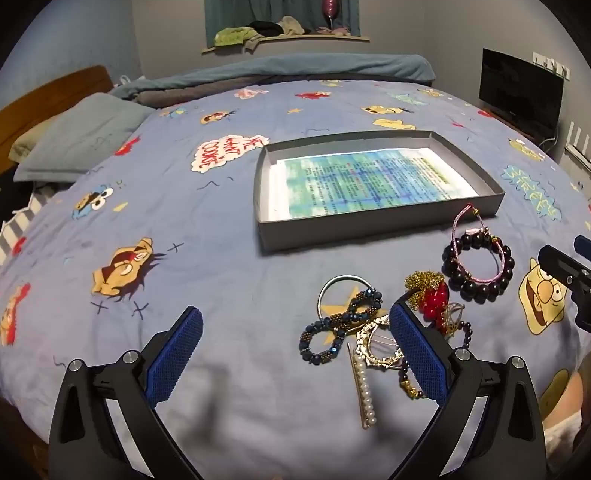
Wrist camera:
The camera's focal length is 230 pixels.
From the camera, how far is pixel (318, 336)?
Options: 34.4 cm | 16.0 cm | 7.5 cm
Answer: 16.0 cm
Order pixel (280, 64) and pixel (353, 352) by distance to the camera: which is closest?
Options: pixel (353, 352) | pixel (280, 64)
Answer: pixel (353, 352)
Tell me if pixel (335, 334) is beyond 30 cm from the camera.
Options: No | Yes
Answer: No
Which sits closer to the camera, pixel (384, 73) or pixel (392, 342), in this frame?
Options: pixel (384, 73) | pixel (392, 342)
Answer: pixel (392, 342)
